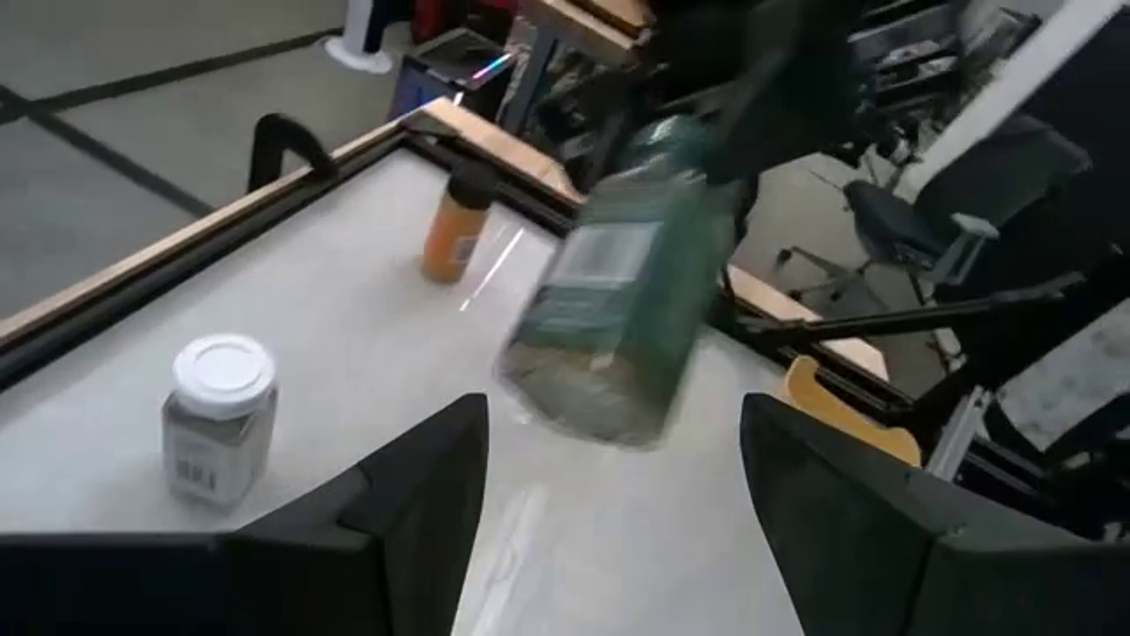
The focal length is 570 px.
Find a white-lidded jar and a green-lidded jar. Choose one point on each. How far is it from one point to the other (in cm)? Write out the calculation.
White-lidded jar: pixel (218, 414), depth ≈ 27.4 cm
Green-lidded jar: pixel (606, 334), depth ≈ 15.3 cm
Difference across the image ≈ 18.4 cm
Depth difference = 27.4 − 15.3 = 12.1 cm
Straight-line distance = √(difference across the image² + depth difference²) = √(18.4² + 12.1²) = 22.0 cm
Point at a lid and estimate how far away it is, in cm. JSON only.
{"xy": [225, 364], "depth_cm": 28.5}
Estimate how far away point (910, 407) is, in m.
0.710
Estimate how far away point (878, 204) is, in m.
2.938
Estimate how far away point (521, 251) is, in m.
0.654
